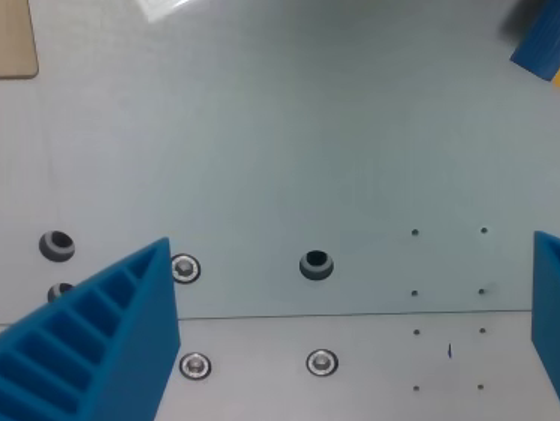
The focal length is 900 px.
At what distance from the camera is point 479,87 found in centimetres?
37.5

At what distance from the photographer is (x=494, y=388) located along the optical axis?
44.1 centimetres

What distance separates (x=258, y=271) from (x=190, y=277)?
0.031m

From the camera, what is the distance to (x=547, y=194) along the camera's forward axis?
0.395m

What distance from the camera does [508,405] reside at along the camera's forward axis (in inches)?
17.49

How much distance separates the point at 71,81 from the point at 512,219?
20.0 cm

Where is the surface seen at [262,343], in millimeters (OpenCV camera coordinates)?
(-8, 64, 435)

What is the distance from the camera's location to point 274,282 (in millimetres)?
419

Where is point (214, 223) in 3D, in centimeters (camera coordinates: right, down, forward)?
(-2.9, 0.6, 40.7)

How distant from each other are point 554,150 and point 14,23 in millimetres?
231

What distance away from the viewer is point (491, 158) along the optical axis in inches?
15.30

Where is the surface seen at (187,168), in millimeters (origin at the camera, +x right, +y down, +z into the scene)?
(-40, -18, 396)

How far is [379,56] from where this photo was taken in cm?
37.1

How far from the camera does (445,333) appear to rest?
0.428m

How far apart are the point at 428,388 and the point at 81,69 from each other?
221 millimetres

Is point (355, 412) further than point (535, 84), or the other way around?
point (355, 412)

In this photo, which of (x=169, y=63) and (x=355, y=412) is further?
(x=355, y=412)

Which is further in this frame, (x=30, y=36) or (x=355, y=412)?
(x=355, y=412)

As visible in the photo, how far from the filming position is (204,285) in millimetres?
421

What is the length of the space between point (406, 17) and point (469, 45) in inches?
1.14

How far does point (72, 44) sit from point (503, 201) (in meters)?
0.195
